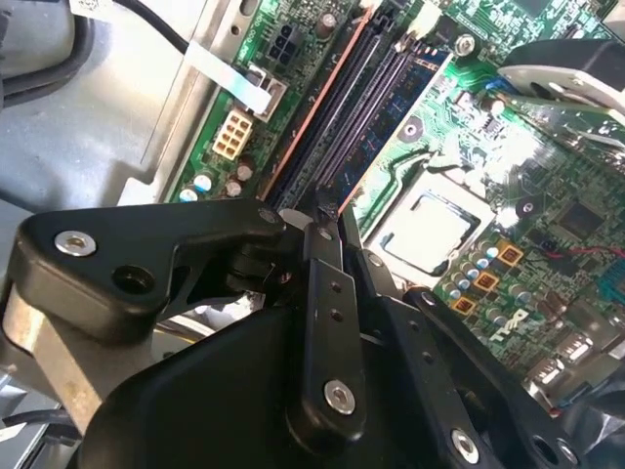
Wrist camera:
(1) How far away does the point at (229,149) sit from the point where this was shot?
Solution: roughly 16.7 cm
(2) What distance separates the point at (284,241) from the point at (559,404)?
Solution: roughly 19.3 cm
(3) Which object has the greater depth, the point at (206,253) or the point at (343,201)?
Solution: the point at (343,201)
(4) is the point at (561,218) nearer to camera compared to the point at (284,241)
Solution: no
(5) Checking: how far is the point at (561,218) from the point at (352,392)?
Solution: roughly 18.1 cm
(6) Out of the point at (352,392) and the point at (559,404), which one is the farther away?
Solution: the point at (559,404)
